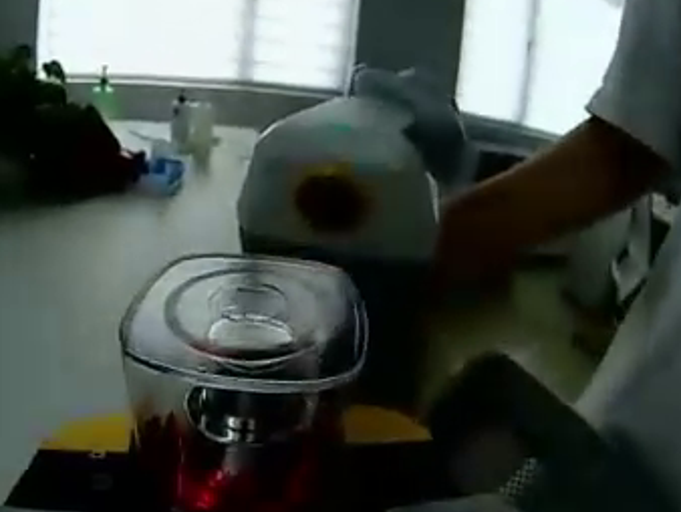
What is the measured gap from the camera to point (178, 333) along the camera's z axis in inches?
3.04

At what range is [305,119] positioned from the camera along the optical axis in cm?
14.5

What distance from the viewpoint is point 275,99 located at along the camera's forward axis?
2194 millimetres

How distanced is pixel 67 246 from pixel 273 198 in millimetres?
627

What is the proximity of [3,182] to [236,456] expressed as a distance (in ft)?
3.083

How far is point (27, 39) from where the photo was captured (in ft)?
5.392

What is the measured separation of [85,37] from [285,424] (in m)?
2.494

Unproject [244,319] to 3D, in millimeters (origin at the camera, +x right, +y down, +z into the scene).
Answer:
(-19, 13, 84)

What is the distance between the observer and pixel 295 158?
0.454 ft

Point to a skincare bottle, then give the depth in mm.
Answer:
(238, 414), 73 mm

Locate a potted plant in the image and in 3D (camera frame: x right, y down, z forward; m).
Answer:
[11, 142], at (-0.636, -0.217, 0.631)

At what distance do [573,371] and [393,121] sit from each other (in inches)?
83.75

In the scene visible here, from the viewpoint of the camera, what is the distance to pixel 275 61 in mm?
2148

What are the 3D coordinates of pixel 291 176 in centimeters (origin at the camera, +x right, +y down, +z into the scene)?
(-1.6, -2.7, 14.2)

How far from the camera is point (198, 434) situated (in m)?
0.074

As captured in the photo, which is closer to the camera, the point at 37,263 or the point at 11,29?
the point at 37,263

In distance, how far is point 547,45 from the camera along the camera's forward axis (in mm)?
2423

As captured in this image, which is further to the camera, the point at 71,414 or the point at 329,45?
the point at 329,45

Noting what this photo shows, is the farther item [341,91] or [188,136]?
[341,91]
